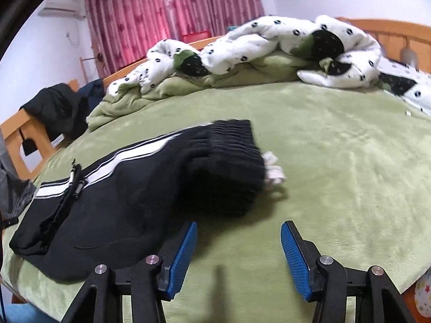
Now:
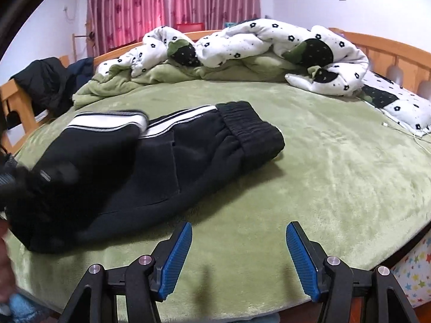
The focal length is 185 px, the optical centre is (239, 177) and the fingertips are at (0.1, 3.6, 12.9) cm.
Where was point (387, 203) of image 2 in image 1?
[420, 213]
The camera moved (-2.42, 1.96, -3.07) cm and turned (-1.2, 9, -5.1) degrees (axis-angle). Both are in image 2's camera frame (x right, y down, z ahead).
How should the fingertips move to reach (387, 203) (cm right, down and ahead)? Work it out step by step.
Match in image 1: (420, 213)
Lens distortion: too large to triangulate
Depth by eye ≈ 19.3 cm
Right of the camera ≈ 20.5 cm
Down from the camera ≈ 3.6 cm
From the fingertips = (right, down, depth) - fingertips = (20.5, 3.6, 19.3) - (0.1, 3.6, 12.9) = (20.4, 0.0, 6.4) cm
Would closing now pinch that exact spot? no
